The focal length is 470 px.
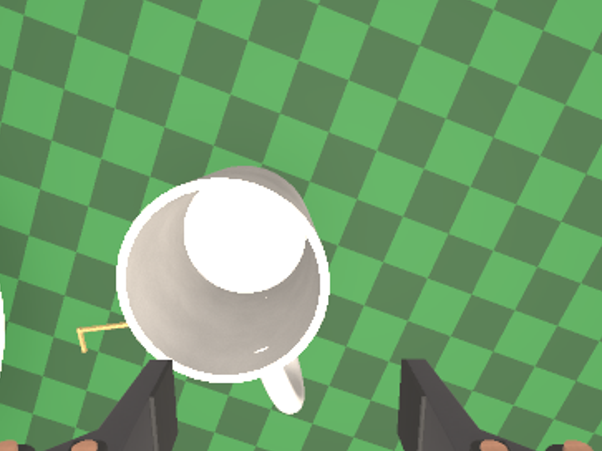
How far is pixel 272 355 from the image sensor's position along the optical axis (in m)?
0.165

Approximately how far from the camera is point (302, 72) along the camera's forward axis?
0.241m

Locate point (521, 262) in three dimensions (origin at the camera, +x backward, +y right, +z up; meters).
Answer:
(-0.261, 0.118, -0.021)

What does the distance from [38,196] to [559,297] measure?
28.6cm

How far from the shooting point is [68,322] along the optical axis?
256 mm

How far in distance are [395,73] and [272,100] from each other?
6.2 cm

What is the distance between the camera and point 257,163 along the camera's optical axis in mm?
247

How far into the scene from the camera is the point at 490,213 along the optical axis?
0.256 meters

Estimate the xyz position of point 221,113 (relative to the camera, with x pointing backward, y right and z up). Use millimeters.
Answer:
(-242, -40, 56)

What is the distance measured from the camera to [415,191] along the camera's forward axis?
0.252 metres

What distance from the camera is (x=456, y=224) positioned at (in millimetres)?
256

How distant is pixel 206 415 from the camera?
269 millimetres
